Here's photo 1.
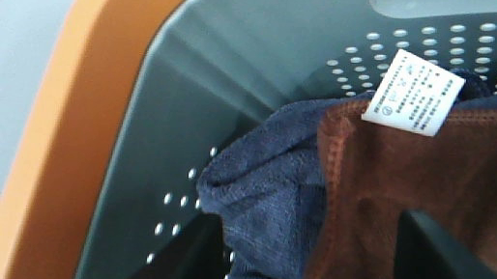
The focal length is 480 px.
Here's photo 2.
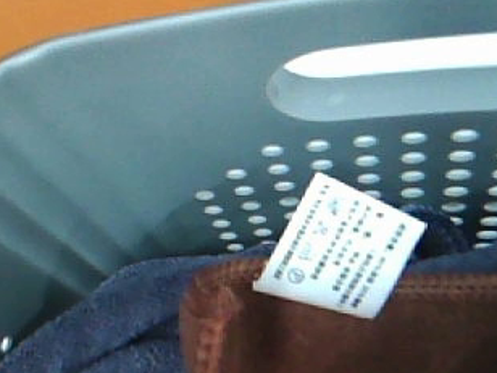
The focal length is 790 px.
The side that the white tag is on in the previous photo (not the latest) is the right.
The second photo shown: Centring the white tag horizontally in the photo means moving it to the left.
